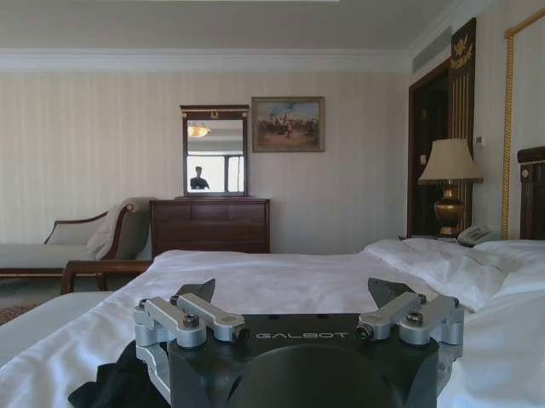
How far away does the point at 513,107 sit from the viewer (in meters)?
2.12

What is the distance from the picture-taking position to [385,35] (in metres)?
3.29

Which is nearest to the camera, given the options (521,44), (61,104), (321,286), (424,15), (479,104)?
(321,286)

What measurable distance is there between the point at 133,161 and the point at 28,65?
4.969 ft

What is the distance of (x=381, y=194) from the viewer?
3.75 metres

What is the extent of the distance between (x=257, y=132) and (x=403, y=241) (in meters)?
2.24

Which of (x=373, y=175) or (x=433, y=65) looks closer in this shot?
(x=433, y=65)

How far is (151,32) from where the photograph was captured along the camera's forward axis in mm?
3176

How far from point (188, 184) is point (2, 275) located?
74.13 inches

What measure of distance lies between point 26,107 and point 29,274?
1.86 metres

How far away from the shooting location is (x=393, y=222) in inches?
148.28

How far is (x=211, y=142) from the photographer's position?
142.76 inches

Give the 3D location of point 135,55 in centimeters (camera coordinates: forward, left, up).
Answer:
(360.3, 150.3, 165.8)

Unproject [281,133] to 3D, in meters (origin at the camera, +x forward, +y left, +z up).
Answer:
(3.676, -0.077, 0.827)

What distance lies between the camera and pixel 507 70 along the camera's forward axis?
2165 millimetres

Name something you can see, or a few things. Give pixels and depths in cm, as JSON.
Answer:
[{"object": "T-shirt", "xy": [119, 388], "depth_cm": 44.1}]

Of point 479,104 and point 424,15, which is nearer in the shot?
point 479,104

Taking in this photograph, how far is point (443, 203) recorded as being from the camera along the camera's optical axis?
8.033 ft
